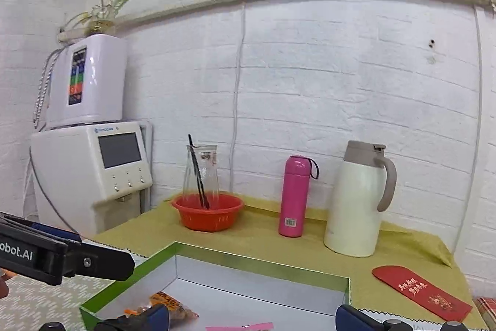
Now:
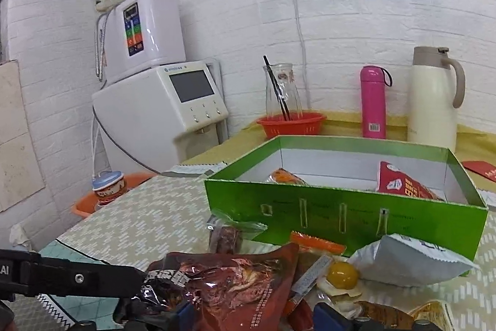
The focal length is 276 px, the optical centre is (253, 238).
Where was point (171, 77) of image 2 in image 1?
[99, 138]
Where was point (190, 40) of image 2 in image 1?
[132, 96]
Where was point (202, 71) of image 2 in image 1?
[133, 134]
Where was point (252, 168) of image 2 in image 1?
[136, 283]
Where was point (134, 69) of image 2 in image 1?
[70, 120]
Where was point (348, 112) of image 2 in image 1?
[269, 201]
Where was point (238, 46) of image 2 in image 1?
[173, 113]
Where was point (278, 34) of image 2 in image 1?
[214, 107]
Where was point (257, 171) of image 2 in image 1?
[142, 284]
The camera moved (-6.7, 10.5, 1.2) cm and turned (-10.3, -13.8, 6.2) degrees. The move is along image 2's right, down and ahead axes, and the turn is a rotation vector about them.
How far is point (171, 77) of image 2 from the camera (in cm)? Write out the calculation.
In image 1: (99, 138)
Lens distortion: too large to triangulate
Depth ≈ 67.0 cm
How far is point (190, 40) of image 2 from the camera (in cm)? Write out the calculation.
In image 1: (132, 96)
Lens distortion: too large to triangulate
Depth ≈ 77.7 cm
